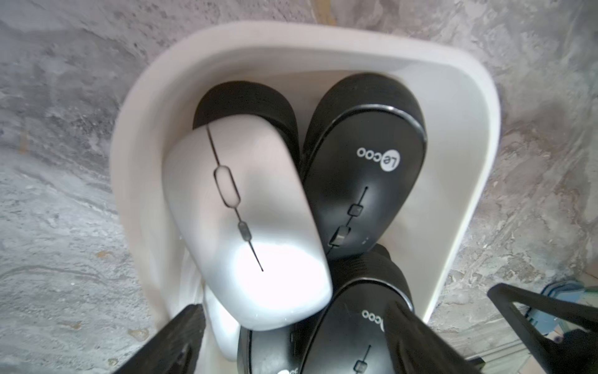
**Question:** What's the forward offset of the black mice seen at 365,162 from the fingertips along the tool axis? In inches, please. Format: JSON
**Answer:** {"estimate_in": 1.0}

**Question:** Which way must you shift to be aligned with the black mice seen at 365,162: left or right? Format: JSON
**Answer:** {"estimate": "right"}

